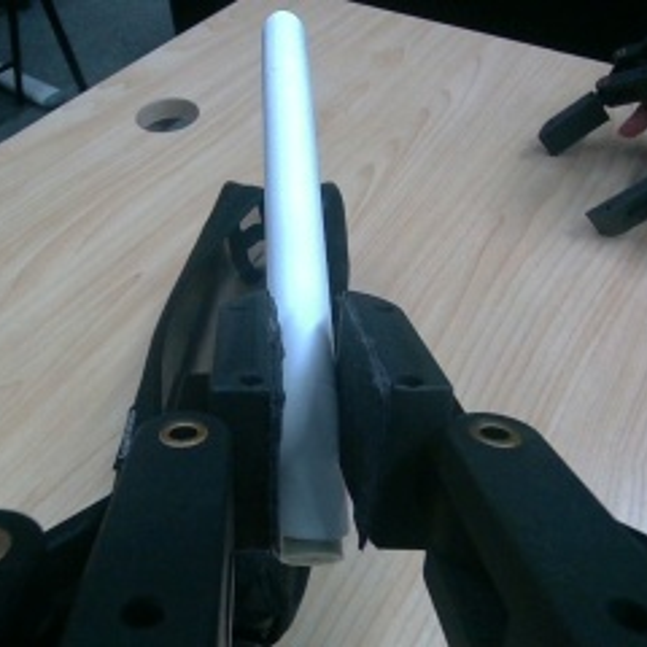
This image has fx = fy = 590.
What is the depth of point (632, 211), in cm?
32.1
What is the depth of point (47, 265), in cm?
35.9
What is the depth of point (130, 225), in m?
0.379
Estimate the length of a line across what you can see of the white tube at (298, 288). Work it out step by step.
True size ≈ 1.2 cm
Opposite edges: (271, 289), (327, 287)
Apparent size = √((327 - 271)² + (289 - 287)²) = 56 px
